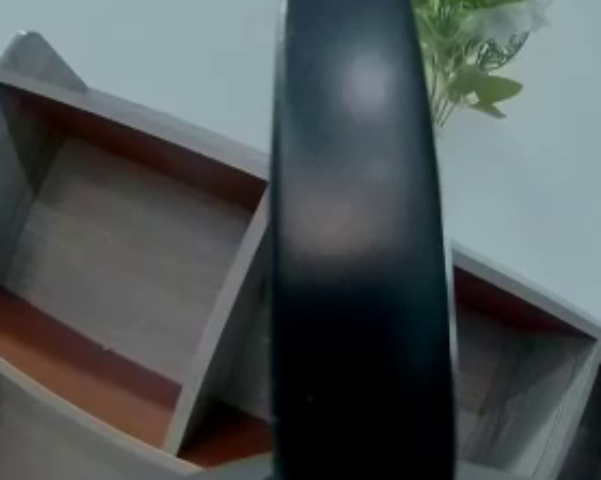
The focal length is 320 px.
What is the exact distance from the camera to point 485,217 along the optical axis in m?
0.367

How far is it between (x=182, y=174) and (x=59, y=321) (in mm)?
228

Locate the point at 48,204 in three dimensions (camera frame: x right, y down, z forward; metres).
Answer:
(-0.311, -0.051, 0.365)

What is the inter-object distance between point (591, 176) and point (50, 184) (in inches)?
29.36

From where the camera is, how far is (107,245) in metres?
0.356

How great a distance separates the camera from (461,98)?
288mm

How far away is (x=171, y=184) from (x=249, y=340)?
0.194 m

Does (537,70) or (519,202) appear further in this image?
(537,70)

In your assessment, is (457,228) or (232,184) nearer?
(232,184)

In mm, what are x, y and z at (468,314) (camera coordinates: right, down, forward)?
(197, 86, 345)

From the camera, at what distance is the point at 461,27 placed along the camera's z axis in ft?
0.797

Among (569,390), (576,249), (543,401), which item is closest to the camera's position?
(569,390)

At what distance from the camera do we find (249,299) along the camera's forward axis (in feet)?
0.943

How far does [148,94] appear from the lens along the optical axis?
0.390 meters

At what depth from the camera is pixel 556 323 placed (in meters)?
0.230

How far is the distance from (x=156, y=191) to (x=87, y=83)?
0.201 metres

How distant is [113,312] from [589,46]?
864mm

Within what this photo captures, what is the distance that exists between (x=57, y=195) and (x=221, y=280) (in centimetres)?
23.8

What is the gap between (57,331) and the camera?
312 millimetres

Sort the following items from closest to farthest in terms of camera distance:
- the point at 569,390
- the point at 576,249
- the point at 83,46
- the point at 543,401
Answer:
1. the point at 569,390
2. the point at 543,401
3. the point at 576,249
4. the point at 83,46

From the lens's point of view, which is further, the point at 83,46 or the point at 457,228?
the point at 83,46

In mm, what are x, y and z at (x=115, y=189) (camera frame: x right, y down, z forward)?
(-215, -62, 367)

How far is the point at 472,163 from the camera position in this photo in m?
0.380
